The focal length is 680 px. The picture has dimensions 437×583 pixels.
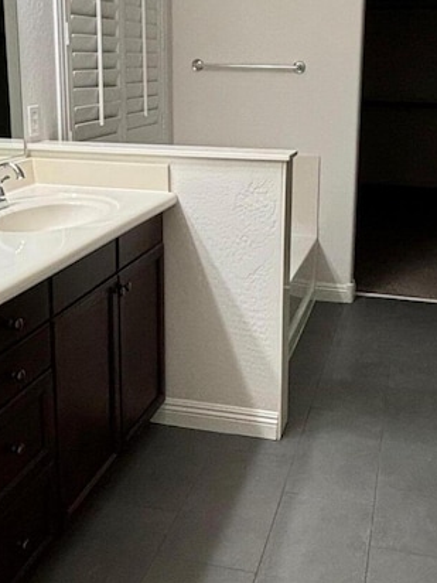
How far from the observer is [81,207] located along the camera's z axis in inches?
89.2

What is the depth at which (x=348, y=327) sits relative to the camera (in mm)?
3511

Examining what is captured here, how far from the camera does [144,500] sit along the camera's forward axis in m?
2.24

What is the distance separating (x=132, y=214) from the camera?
2.10m

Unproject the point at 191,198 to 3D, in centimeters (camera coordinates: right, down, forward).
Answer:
(-9, -33, 236)

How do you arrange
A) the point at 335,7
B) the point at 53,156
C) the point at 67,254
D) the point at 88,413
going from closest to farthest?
the point at 67,254
the point at 88,413
the point at 53,156
the point at 335,7

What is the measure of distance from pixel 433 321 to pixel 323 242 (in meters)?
0.73

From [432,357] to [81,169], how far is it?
1.83m

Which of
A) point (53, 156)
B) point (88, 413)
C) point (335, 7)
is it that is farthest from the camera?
point (335, 7)

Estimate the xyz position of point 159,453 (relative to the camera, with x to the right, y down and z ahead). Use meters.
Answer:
(-0.20, 0.55, 2.50)

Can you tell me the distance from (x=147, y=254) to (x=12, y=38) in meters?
0.89

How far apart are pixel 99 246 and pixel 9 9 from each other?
1.00 meters

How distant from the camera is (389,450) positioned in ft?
8.14

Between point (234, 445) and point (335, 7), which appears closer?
point (234, 445)

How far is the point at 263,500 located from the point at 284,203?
0.95m

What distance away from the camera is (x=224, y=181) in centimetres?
231

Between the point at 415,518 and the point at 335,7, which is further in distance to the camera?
the point at 335,7

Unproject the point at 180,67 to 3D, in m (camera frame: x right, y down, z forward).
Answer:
(-0.22, -1.26, 3.69)

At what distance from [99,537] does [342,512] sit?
28.5 inches

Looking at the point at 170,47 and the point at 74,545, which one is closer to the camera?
the point at 74,545

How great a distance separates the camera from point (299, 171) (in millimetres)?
3652

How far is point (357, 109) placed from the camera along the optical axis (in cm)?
349

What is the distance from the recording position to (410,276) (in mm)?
4234
